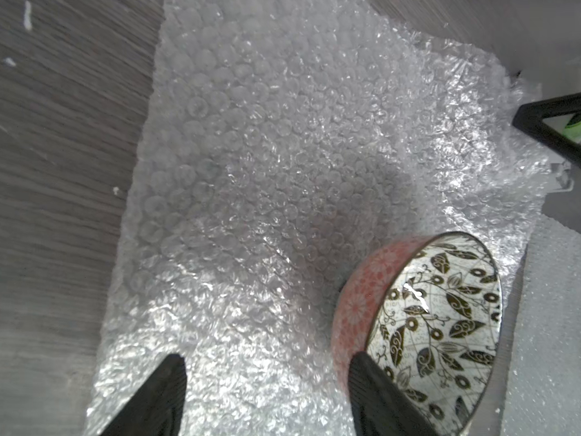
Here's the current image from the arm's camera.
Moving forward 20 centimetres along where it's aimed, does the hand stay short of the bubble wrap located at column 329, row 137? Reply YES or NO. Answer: NO.
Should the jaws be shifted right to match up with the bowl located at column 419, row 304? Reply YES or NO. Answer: YES.
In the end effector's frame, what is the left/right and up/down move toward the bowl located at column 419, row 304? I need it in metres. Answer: Move the gripper 0.11 metres right and 0.05 metres down.
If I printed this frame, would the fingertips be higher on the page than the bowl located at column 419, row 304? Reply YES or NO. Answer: NO.
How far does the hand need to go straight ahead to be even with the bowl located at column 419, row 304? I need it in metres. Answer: The bowl located at column 419, row 304 is 0.08 metres ahead.
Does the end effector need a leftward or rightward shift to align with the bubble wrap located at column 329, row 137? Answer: Pretty sure it's right.
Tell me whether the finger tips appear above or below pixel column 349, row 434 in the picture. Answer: The finger tips appear above pixel column 349, row 434 in the picture.
